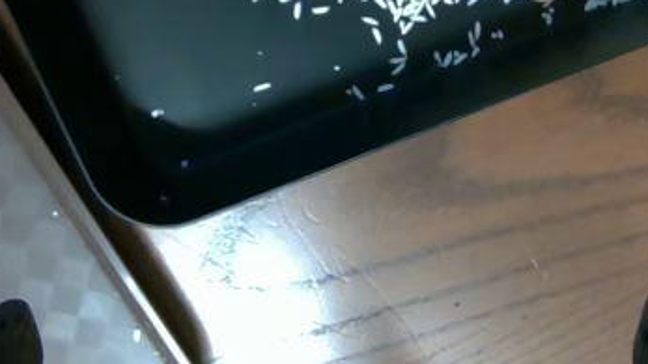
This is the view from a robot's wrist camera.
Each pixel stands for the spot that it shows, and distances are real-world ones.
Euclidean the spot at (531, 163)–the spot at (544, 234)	3.3 centimetres.
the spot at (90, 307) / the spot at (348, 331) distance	10.8 centimetres.
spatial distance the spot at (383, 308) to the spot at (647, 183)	12.5 centimetres.
